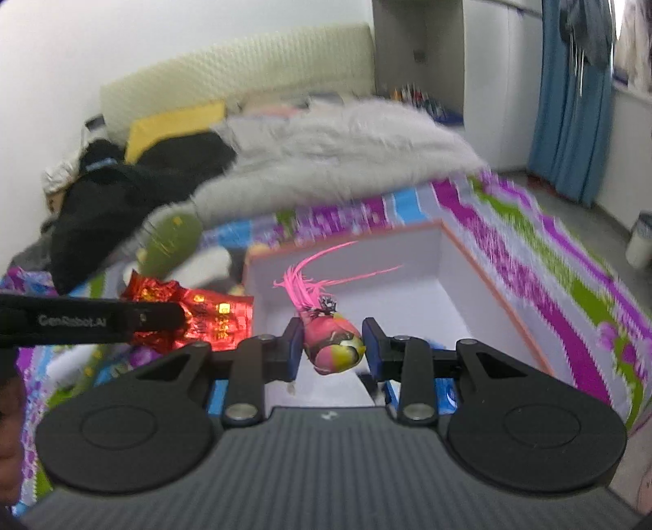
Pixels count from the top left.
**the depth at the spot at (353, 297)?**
50.3 cm

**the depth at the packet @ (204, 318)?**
19.0 cm

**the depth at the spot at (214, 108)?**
157.6 cm

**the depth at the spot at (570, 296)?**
41.7 cm

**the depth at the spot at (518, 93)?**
155.6 cm

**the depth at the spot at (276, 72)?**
160.9 cm

